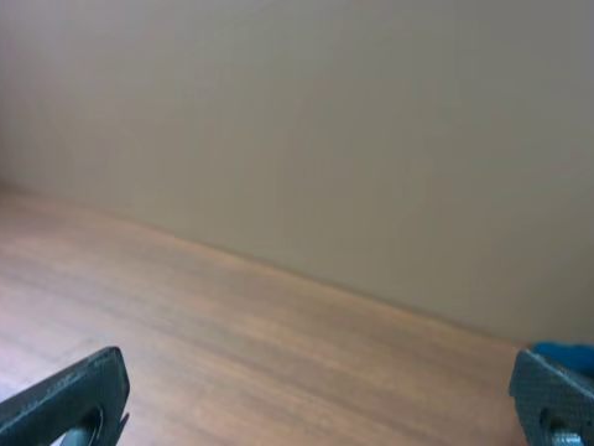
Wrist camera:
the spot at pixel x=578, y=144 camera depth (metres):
0.453
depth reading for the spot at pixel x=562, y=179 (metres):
0.473
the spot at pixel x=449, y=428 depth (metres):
0.426
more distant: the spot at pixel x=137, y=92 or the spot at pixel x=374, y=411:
spot at pixel x=137, y=92
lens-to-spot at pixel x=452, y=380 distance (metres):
0.492
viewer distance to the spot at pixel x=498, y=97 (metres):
0.472
